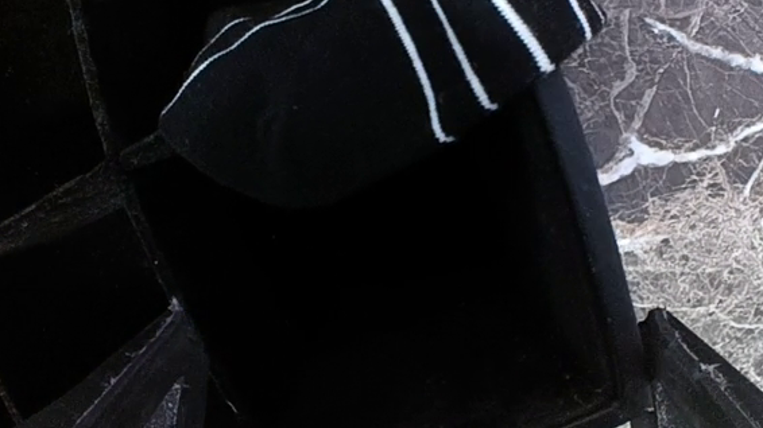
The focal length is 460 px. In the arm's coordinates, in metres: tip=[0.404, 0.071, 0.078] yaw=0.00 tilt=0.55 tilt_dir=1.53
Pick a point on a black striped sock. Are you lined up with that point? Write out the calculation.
Black striped sock: pixel (423, 8)
Where the gripper would land: (414, 269)
Offset right in the picture ≈ 0.000 m
Offset up in the picture ≈ 0.060 m
Picture right, in the arm's axes = (cos(yaw), sin(yaw)) = (cos(0.00), sin(0.00)) = (1.000, 0.000)
Picture up, in the arm's axes = (-sin(yaw), cos(yaw)) = (0.000, 1.000)
Move = offset right × picture right + offset up × picture up = 0.000 × (1.000, 0.000) + 0.060 × (0.000, 1.000) = (0.000, 0.060) m
Target = tip + move = (0.404, 0.071) + (0.000, 0.060) = (0.404, 0.131) m
Length of the move = √(0.000² + 0.060²) = 0.060 m
Lined up (within 0.02 m)? 0.060 ≥ 0.02, so no
